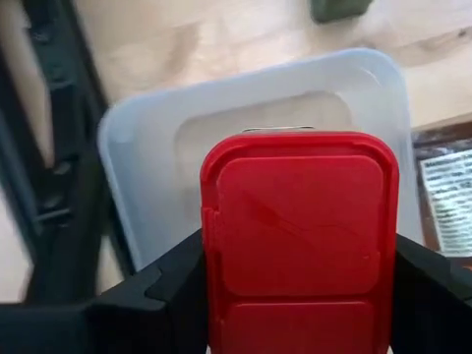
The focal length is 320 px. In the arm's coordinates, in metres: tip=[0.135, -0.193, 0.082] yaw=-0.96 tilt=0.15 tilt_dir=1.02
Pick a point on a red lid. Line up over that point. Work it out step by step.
Red lid: at (228, 257)
Going straight down, the gripper lands at: (289, 235)
Gap right in the image ≈ -0.016 m
Gap up in the image ≈ 0.007 m, ignoring height (the point only appears below the landing spot because of the viewpoint)
Image right, in the arm's axes = (cos(yaw), sin(yaw)) = (cos(-0.96), sin(-0.96)) = (0.574, -0.819)
Image up, in the arm's axes = (-sin(yaw), cos(yaw)) = (0.819, 0.574)
Move = gap right × image right + gap up × image up = -0.016 × (0.574, -0.819) + 0.007 × (0.819, 0.574) = (-0.003, 0.017) m
New position = tip + move = (0.135, -0.193) + (-0.003, 0.017) = (0.132, -0.176) m
Distance to move = √((-0.003)² + 0.017²) = 0.017 m
Already lined up (within 0.02 m)? 0.017 < 0.02, so yes
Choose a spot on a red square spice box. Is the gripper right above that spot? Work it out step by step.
Red square spice box: at (299, 226)
Going straight down, the gripper lands at: (289, 235)
Gap right in the image ≈ 0.002 m
Gap up in the image ≈ 0.015 m
Image right, in the arm's axes = (cos(yaw), sin(yaw)) = (cos(-0.96), sin(-0.96)) = (0.574, -0.819)
Image up, in the arm's axes = (-sin(yaw), cos(yaw)) = (0.819, 0.574)
Move = gap right × image right + gap up × image up = 0.002 × (0.574, -0.819) + 0.015 × (0.819, 0.574) = (0.013, 0.007) m
New position = tip + move = (0.135, -0.193) + (0.013, 0.007) = (0.148, -0.186) m
Distance to move = √(0.013² + 0.007²) = 0.015 m
Lined up (within 0.02 m)? 0.015 < 0.02, so yes
